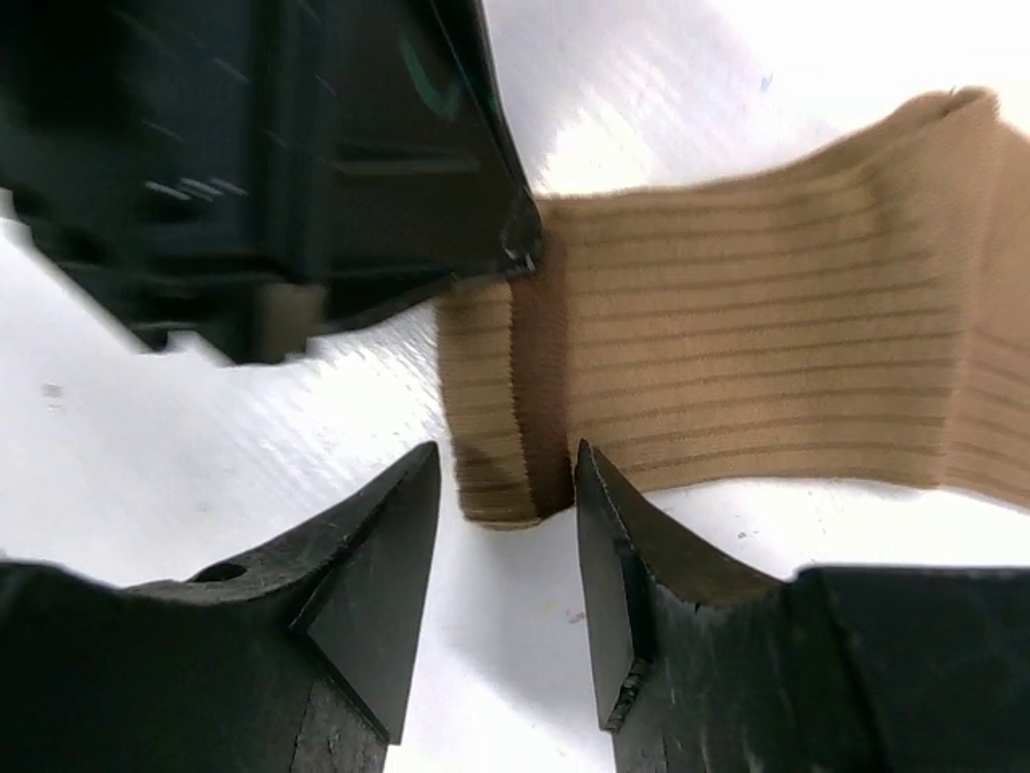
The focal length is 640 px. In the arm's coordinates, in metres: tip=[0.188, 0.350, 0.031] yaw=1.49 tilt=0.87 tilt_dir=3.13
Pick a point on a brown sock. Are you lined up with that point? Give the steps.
Brown sock: at (770, 322)
Going straight down, the gripper lands at: (513, 454)
Gap right in the picture ≈ 0.066 m
Gap up in the picture ≈ 0.033 m
Picture right, in the arm's axes = (cos(yaw), sin(yaw)) = (cos(1.49), sin(1.49)) = (0.081, 0.997)
Picture up, in the arm's axes = (-sin(yaw), cos(yaw)) = (-0.997, 0.081)
Move = gap right * picture right + gap up * picture up = 0.066 * (0.081, 0.997) + 0.033 * (-0.997, 0.081) = (-0.028, 0.068) m
Goal = tip + move = (0.188, 0.350) + (-0.028, 0.068) = (0.160, 0.418) m
Length of the move = sqrt((-0.028)^2 + 0.068^2) = 0.074 m
Lined up (within 0.02 m)? 0.074 >= 0.02, so no
